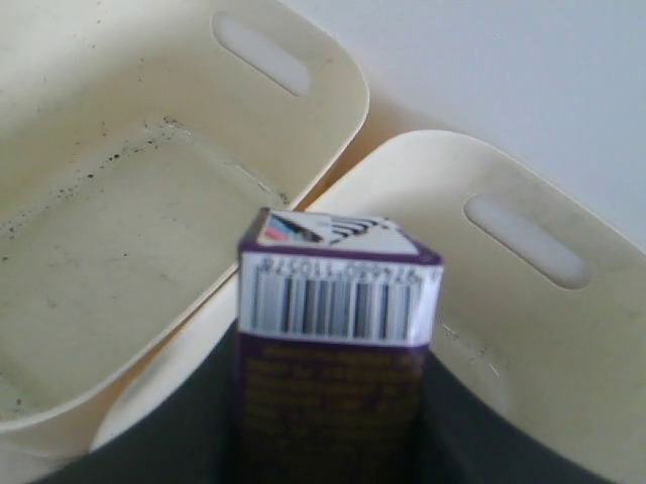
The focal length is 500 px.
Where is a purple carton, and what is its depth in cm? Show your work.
Position in the image: (337, 296)
Edges: (237, 345), (427, 350)
Span in the image = sqrt((427 - 237)**2 + (350 - 345)**2) = 190 px
Physical span ~ 3.0 cm
Distance = focal length * physical span / span in the image = 500 * 3.0 / 190 = 7.9 cm
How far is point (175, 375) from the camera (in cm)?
18.3
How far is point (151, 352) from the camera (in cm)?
16.1
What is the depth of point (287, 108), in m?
0.32
